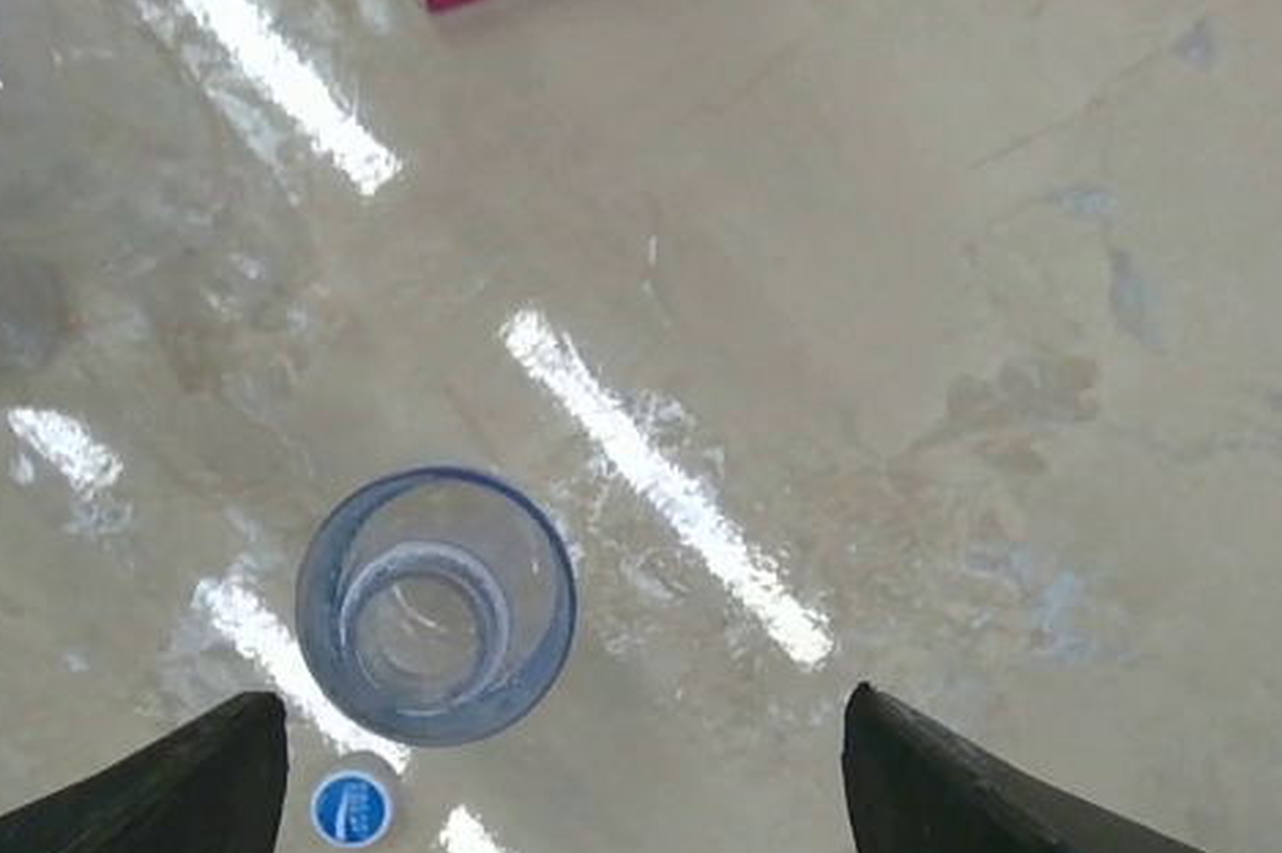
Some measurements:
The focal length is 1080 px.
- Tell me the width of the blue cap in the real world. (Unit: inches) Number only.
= 1.1
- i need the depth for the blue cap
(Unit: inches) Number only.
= 15.1
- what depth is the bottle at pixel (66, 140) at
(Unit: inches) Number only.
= 8.7
